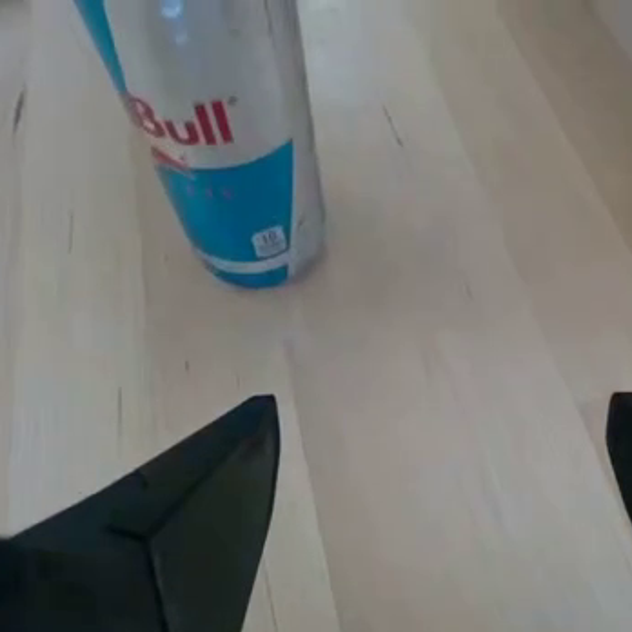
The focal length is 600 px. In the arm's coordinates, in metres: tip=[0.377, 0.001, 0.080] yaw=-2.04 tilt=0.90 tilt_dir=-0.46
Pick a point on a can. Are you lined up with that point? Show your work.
Can: at (202, 57)
Where the gripper would land if lowered straight down: (426, 527)
Gap right in the image ~ -0.053 m
Gap up in the image ~ 0.085 m
Image right, in the arm's axes = (cos(yaw), sin(yaw)) = (cos(-2.04), sin(-2.04)) = (-0.452, -0.892)
Image up, in the arm's axes = (-sin(yaw), cos(yaw)) = (0.892, -0.452)
Move = gap right * image right + gap up * image up = -0.053 * (-0.452, -0.892) + 0.085 * (0.892, -0.452) = (0.100, 0.009) m
New position = tip + move = (0.377, 0.001) + (0.100, 0.009) = (0.477, 0.010) m
Length of the move = sqrt(0.100**2 + 0.009**2) = 0.100 m
Lined up (within 0.02 m)? 0.100 >= 0.02, so no
